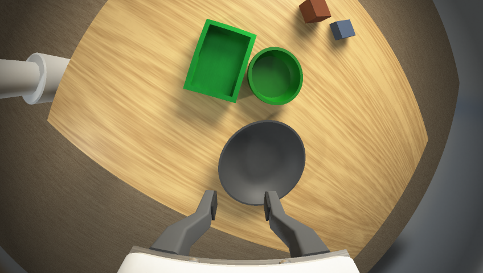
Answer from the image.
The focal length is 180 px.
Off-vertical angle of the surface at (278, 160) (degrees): 88
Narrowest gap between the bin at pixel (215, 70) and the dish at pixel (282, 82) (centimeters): 0.4
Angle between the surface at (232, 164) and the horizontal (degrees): 31
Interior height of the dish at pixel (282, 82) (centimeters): 2.1
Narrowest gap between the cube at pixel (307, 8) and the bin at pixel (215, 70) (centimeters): 10.4
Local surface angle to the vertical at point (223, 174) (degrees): 37
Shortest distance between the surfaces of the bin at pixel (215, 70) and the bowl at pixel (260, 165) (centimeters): 3.2
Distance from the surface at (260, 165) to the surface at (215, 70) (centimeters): 16.0
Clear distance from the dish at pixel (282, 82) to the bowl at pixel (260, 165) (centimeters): 2.2
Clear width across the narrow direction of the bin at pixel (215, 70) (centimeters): 5.6
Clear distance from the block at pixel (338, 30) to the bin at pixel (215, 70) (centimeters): 15.7
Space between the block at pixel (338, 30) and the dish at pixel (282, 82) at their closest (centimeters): 10.9
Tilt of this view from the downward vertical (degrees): 18
